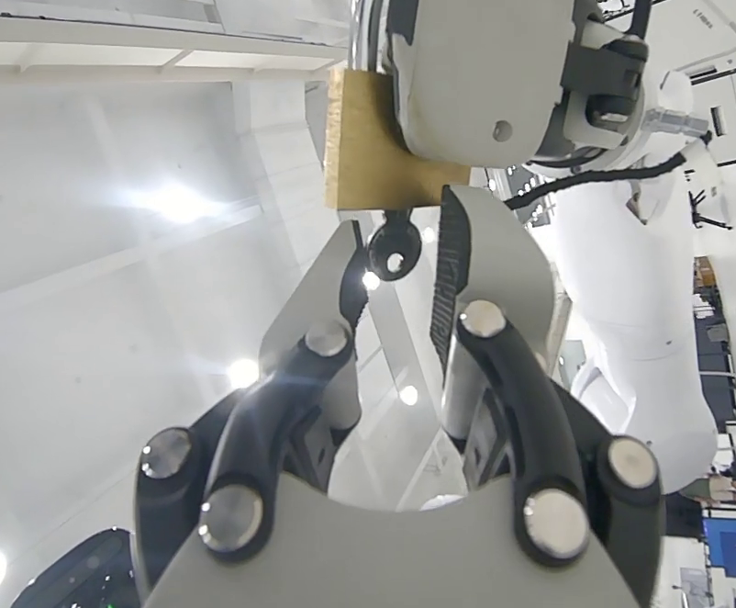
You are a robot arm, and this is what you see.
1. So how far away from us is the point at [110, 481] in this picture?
3.34 m
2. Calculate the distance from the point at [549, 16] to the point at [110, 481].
3.98 m
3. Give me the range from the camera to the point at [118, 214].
3.31 m
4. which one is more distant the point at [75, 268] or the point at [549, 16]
The point at [75, 268]
